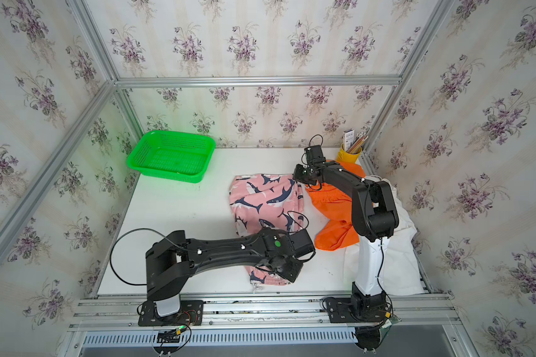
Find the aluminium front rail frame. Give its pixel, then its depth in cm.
(103, 324), 73.0 cm
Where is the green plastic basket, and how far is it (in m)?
(178, 156), 1.187 m
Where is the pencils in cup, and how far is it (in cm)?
(352, 143), 108.6 cm
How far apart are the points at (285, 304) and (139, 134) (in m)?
0.990
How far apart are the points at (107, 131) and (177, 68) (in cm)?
38.8
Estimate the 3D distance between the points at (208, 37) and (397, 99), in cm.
84.6
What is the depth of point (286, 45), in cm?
89.1
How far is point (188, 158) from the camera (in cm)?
118.5
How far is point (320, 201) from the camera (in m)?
0.995
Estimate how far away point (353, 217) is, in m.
0.601
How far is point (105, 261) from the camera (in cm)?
89.5
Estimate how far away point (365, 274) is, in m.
0.630
